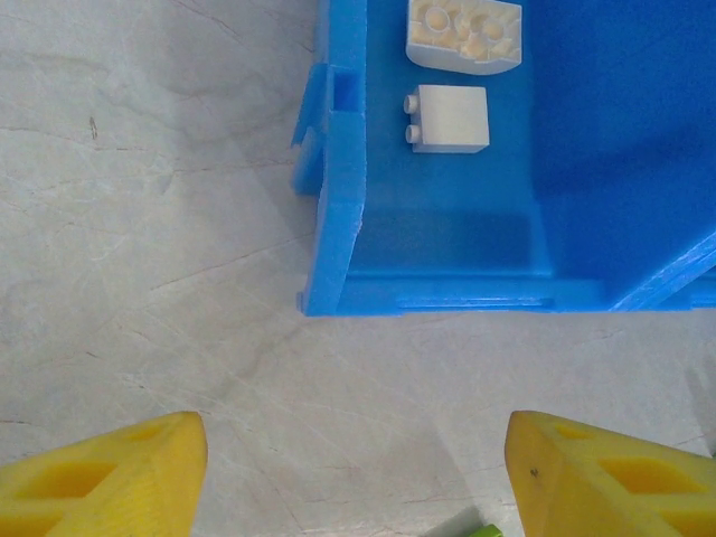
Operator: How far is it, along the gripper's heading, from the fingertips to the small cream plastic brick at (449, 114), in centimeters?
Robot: ~17.4 cm
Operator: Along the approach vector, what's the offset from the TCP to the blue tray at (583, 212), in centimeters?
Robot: ~14.0 cm
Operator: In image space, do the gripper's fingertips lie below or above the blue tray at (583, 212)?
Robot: Below
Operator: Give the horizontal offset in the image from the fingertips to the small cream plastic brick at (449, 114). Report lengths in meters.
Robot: 0.051 m to the right
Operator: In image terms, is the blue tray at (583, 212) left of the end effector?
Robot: Nope
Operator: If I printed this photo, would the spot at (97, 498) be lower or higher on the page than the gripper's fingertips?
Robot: Lower
